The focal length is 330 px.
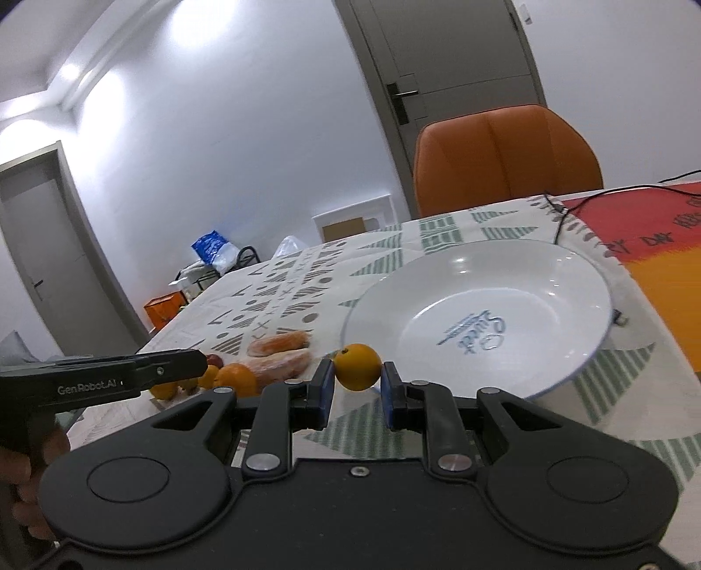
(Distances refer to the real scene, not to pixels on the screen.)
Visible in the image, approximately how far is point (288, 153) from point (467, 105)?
99.4 cm

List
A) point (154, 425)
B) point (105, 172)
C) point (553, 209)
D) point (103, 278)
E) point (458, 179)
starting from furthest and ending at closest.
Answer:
point (103, 278) → point (105, 172) → point (458, 179) → point (553, 209) → point (154, 425)

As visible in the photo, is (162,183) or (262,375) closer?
(262,375)

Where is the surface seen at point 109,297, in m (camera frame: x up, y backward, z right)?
(-0.069, -2.210, -2.160)

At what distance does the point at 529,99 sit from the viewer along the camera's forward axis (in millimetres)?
1290

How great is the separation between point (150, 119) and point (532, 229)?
7.716 ft

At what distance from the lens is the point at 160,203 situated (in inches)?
77.71

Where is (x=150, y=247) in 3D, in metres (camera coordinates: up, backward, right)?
(0.325, -2.174, -1.639)

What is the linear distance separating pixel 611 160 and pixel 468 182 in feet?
2.478

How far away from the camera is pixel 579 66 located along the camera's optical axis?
2.669 ft

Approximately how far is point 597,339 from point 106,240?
119.60 inches

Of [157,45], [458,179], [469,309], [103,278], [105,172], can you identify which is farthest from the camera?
[103,278]

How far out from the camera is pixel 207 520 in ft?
0.124

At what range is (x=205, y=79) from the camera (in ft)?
4.944

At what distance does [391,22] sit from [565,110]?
3.117 feet

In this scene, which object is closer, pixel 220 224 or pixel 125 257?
pixel 220 224

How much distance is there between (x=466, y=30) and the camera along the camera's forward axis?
46.61 inches

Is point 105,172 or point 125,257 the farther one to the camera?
point 125,257

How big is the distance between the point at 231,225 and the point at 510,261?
197.7cm

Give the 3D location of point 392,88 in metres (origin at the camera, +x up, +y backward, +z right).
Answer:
(1.009, -1.417, 0.161)

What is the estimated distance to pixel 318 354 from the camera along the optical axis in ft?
0.978

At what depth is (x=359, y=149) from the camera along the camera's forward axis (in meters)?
1.609

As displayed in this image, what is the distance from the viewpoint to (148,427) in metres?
0.060
